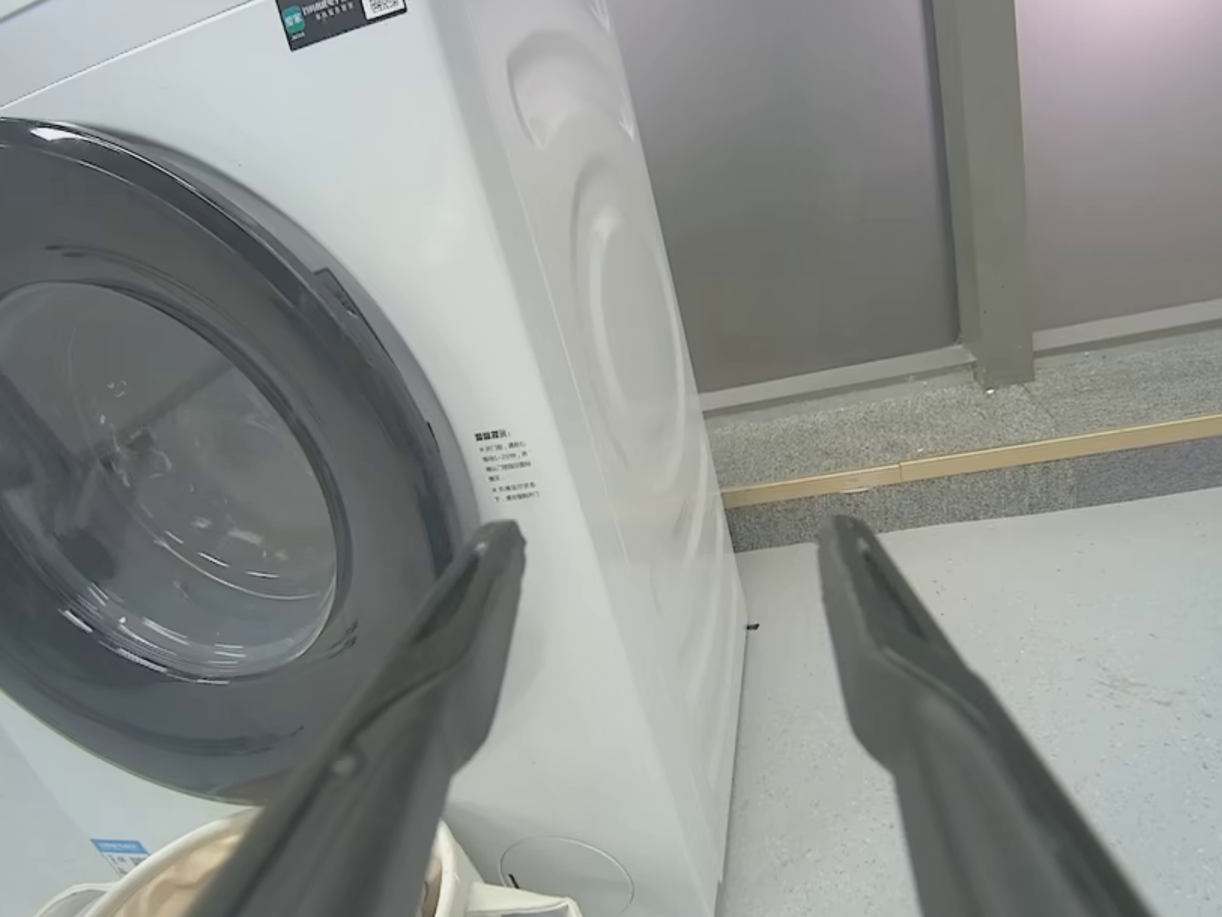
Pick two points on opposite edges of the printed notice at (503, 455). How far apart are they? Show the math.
True size ≈ 4.7 cm
Endpoints: (497, 428), (515, 501)
Size in the image = √((515 - 497)² + (501 - 428)²) = 75 px
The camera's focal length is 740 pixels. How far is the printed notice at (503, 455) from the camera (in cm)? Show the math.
Depth = focal length · true size / size in the image = 740 · 4.7 / 75 = 46.4 cm
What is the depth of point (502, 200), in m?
0.41
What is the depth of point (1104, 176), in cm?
116.4
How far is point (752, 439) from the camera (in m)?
1.28
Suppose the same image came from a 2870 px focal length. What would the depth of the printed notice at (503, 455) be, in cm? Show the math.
Depth = focal length · true size / size in the image = 2870 · 4.7 / 75 = 179.9 cm
